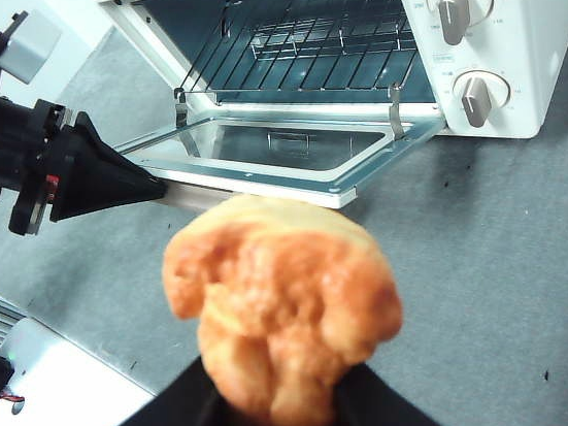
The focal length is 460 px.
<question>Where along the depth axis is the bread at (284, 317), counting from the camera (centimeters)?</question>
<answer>8.0 cm</answer>
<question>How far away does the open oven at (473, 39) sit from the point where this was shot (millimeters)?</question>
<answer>288 mm</answer>
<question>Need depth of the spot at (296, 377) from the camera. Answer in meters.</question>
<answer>0.079 m</answer>
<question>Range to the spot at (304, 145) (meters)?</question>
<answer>0.454 m</answer>
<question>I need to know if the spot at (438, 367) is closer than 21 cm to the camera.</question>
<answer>no</answer>
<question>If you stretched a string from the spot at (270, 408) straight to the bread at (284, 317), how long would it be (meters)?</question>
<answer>0.016 m</answer>
